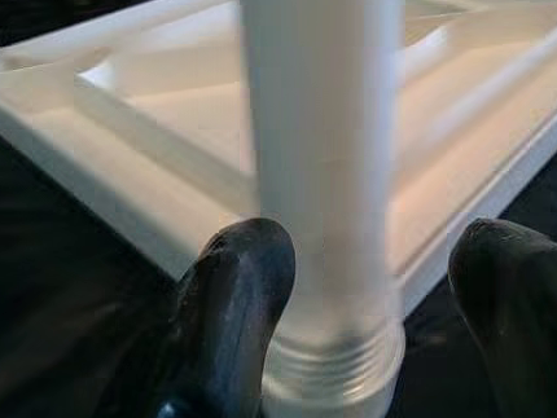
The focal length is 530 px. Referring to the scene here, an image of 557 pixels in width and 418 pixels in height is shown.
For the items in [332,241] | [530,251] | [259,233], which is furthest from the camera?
[332,241]

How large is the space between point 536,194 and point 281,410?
6.73 inches

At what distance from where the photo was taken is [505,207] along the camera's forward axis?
245 mm

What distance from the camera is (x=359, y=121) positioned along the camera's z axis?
0.375 ft

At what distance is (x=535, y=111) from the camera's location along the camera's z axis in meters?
0.279

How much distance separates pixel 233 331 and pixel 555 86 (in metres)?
0.308

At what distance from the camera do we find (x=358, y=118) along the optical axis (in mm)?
114

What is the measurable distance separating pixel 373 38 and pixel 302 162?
0.032 metres

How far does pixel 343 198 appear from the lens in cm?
12.7

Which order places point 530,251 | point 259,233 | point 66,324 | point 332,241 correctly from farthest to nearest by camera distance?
1. point 66,324
2. point 332,241
3. point 259,233
4. point 530,251

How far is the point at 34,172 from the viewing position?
0.305 metres

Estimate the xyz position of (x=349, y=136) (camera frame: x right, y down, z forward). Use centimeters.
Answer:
(1.6, -1.6, 11.6)

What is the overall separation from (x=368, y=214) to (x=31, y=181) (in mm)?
230

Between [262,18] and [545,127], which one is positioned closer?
[262,18]

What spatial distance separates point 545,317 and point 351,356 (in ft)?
0.323

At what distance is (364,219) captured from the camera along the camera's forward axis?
0.133 meters

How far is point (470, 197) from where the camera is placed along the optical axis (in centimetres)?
21.6

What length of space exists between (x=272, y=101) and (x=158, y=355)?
68 millimetres

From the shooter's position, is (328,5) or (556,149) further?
(556,149)

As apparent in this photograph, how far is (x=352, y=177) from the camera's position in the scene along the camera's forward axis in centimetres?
12.3

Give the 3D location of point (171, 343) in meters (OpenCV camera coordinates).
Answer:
(-0.013, 0.016, 0.065)

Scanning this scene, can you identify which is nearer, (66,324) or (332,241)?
(332,241)

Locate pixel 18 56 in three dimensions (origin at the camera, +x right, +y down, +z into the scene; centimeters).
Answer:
(-17.5, -10.3, 36.1)
